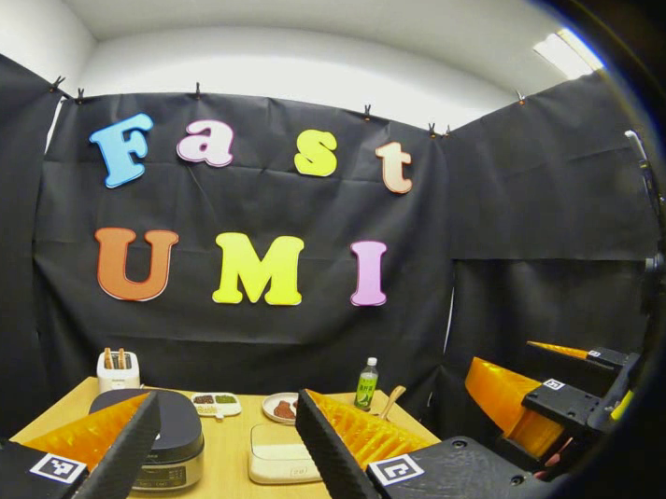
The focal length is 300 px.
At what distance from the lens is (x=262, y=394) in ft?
3.252

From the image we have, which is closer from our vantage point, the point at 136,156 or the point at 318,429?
the point at 318,429

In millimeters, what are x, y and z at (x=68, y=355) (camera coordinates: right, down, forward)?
(-923, 447, 690)

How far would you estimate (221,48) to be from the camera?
3.892 feet

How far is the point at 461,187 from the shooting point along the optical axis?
135.9cm

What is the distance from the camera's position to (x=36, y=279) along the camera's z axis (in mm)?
659

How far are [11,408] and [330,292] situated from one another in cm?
132.4

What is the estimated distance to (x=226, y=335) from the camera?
0.962m

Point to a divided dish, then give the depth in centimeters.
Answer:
[216, 404], 72.1 centimeters

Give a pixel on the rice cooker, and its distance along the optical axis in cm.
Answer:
(168,433), 32.3 cm

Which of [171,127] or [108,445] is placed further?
[171,127]

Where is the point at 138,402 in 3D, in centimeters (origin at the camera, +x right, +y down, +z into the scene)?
(-8.7, 8.5, 10.1)

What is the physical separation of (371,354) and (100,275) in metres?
1.106

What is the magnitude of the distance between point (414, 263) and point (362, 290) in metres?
0.275

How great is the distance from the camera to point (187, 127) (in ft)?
3.299

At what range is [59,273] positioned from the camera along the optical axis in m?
0.709

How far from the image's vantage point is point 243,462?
0.470m

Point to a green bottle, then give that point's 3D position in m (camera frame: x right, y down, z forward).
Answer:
(366, 383), at (0.128, 0.450, 0.821)

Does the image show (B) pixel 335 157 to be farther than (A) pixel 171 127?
Yes

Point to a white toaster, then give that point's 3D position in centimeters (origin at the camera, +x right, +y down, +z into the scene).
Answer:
(118, 369), at (-54.6, 37.1, 57.4)

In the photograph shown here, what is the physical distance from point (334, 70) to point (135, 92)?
1089 millimetres
